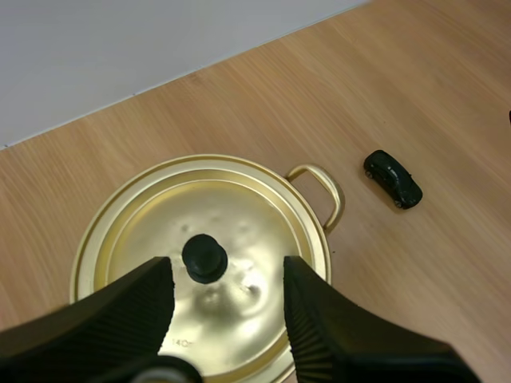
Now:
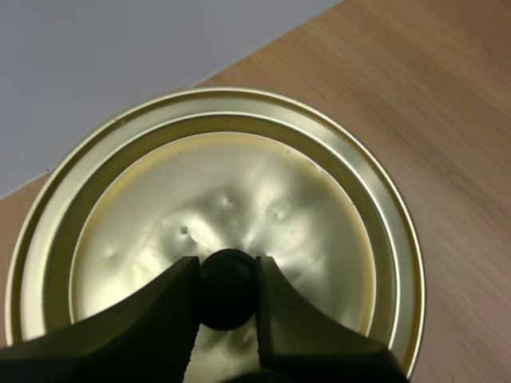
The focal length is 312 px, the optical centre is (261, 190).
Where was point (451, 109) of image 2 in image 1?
[405, 127]
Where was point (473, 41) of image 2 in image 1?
[426, 72]
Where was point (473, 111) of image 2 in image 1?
[424, 130]
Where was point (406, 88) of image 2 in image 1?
[367, 105]
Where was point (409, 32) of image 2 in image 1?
[373, 57]
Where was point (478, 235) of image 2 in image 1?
[423, 239]
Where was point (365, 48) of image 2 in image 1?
[333, 66]
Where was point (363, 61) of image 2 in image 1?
[331, 76]
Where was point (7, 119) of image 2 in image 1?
out of view
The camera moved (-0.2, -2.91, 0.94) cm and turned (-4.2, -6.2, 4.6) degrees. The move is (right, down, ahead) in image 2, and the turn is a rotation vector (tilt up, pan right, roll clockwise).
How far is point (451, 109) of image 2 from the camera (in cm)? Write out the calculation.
Match in image 1: (405, 127)
Lens distortion: small
Corrected for the turn = (405, 127) rotated by (4.2, 6.2, -4.6) degrees = (445, 85)
Disparity in y = 85 - 109 = -24 px
Pixels from centre = 85 - 190 = -105 px
Depth = (focal length * move down - pixels from centre * move ahead) / disparity = (312 * (-2.91) - (-105) * 0.94) / (-24) = (-907.92 - (-98.7)) / (-24) = -809.22 / (-24) = 33.7 cm
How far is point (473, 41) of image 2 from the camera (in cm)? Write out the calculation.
Match in image 1: (426, 72)
Lens distortion: small
Corrected for the turn = (426, 72) rotated by (4.2, 6.2, -4.6) degrees = (466, 20)
Disparity in y = 20 - 41 = -21 px
Pixels from centre = 20 - 190 = -170 px
Depth = (focal length * move down - pixels from centre * move ahead) / disparity = (312 * (-2.91) - (-170) * 0.94) / (-21) = (-907.92 - (-159.8)) / (-21) = -748.12 / (-21) = 35.6 cm
